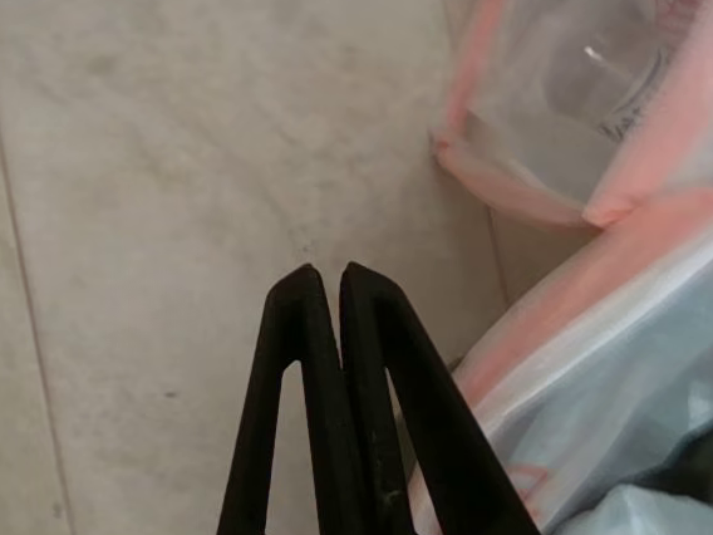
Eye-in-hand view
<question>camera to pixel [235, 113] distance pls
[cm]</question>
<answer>About 55 cm.</answer>
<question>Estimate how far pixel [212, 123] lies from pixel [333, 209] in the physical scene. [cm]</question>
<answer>About 10 cm.</answer>
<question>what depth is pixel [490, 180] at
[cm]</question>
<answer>About 53 cm.</answer>
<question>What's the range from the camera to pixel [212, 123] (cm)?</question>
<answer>About 54 cm.</answer>
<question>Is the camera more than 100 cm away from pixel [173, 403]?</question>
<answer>No.</answer>
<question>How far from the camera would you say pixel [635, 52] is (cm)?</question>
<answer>About 51 cm.</answer>
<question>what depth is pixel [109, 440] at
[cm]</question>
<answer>About 51 cm.</answer>
